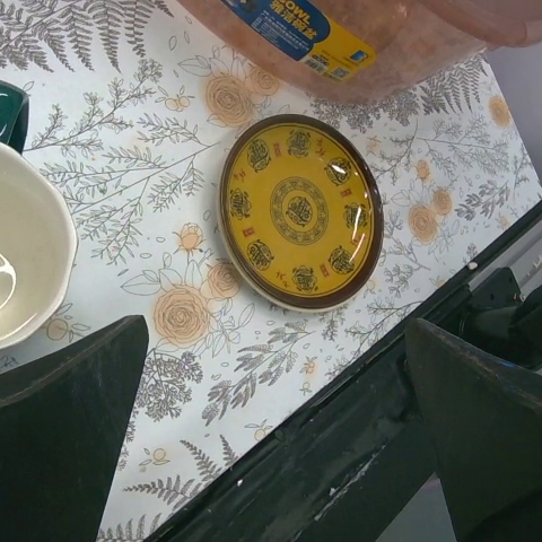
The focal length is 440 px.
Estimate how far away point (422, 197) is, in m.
0.443
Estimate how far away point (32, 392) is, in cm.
8.3
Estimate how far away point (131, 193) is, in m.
0.297
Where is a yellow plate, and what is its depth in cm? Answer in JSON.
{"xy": [302, 213], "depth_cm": 35.3}
